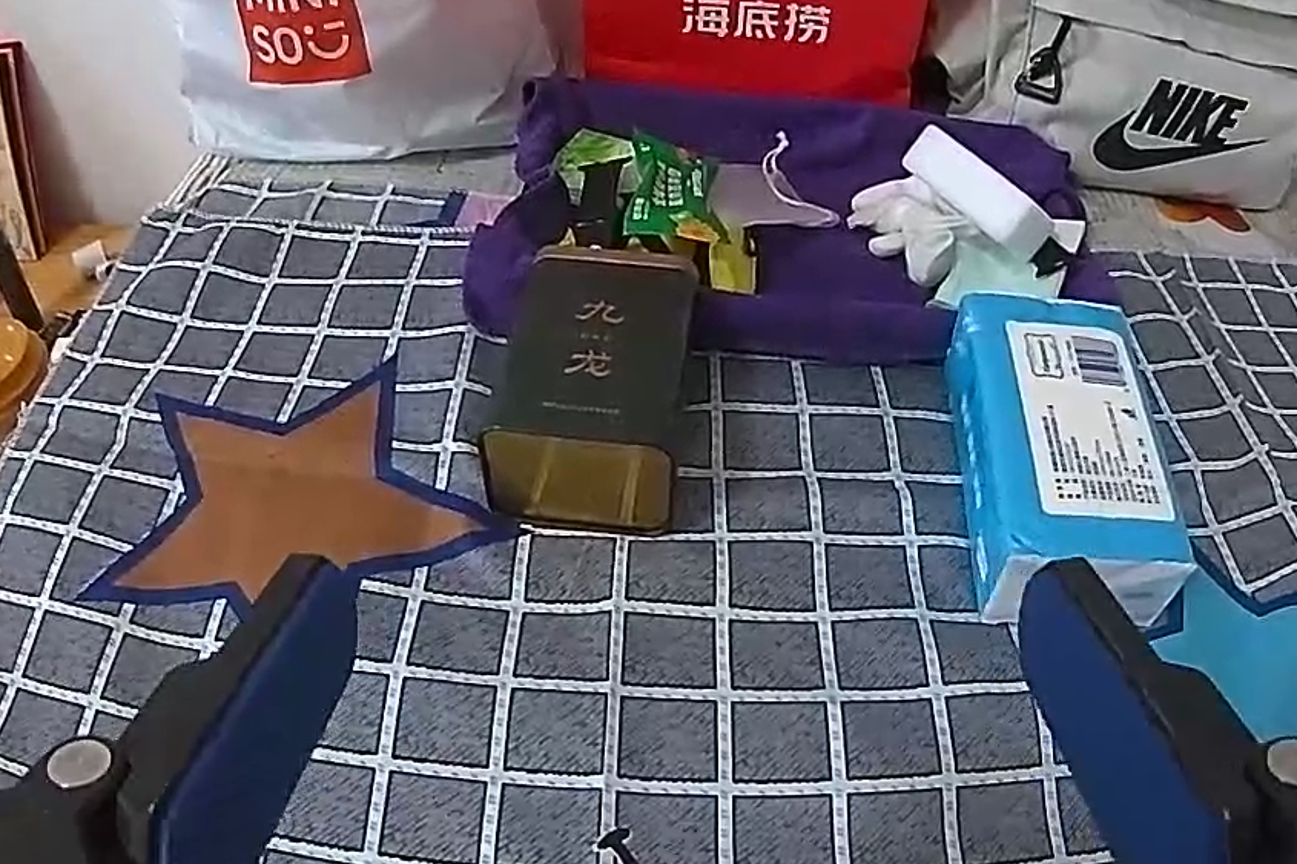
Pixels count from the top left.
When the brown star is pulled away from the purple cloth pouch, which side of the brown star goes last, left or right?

right

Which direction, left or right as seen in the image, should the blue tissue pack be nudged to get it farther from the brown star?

right

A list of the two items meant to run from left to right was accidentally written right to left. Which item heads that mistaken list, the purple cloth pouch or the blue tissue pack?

the blue tissue pack

